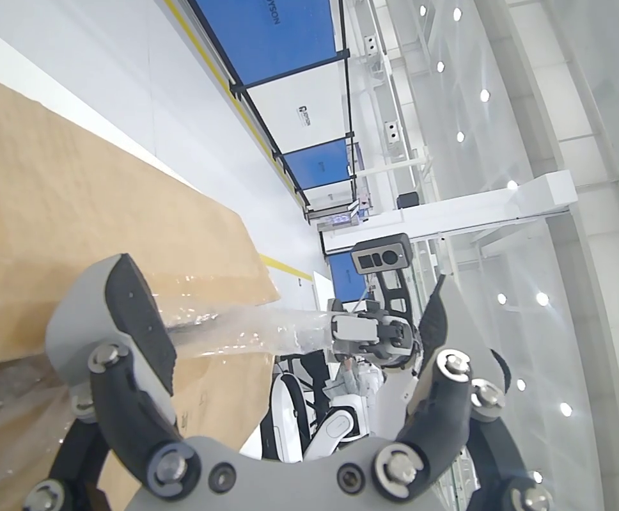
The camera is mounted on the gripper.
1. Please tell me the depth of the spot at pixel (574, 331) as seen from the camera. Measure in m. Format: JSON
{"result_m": 4.76}
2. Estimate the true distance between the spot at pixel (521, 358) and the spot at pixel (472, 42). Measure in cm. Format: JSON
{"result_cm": 570}
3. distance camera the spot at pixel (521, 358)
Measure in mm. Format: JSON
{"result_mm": 5692}
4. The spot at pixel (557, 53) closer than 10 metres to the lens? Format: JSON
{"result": true}
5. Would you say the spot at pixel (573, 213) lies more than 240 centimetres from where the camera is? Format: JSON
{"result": true}
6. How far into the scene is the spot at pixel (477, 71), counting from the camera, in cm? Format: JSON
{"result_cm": 542}
